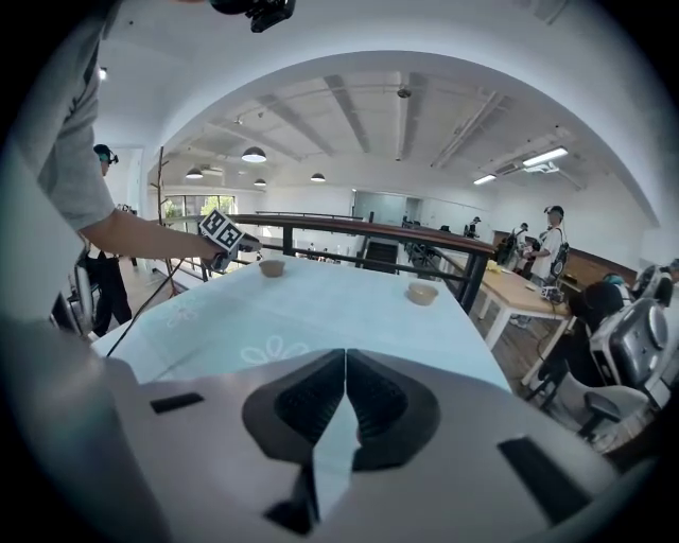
Report the depth value at point (315, 241). Measure in centimeters. -> 628.5
Along the viewing direction, how far away is point (449, 210)? Measure in centimeters. -> 524.4
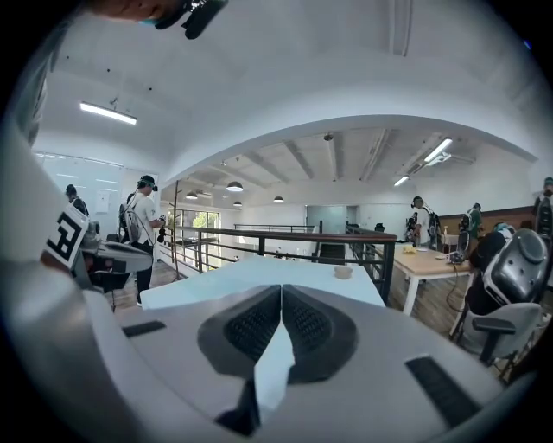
Report the depth value at point (365, 185). Measure in centimeters. -> 541.5
Along the viewing direction, how far away is point (312, 138)? Measure in centimeters. -> 363.4
